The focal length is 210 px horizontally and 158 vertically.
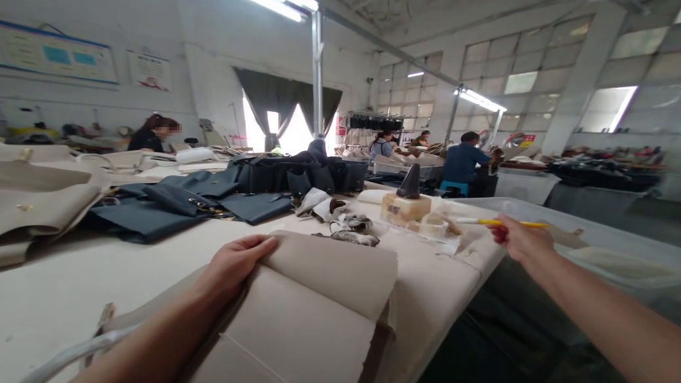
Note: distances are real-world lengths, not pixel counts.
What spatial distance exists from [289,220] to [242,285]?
1.290 ft

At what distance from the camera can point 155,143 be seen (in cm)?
214.1

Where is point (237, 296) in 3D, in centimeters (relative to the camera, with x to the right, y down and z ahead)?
(-11.8, 16.0, 25.4)

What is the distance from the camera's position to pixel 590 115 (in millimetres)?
7288

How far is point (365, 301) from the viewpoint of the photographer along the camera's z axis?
24.3cm

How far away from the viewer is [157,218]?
56.3 cm

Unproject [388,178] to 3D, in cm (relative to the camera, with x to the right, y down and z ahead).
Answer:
(33.8, -12.2, 144.9)

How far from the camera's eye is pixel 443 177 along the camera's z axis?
3.02 meters

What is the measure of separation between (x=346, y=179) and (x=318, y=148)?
0.23m

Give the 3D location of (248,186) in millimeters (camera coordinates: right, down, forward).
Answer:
(-395, -32, 912)

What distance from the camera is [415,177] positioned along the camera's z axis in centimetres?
60.9

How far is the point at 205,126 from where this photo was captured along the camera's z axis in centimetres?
439.3

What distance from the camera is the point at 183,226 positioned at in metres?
0.57

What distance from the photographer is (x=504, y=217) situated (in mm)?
371
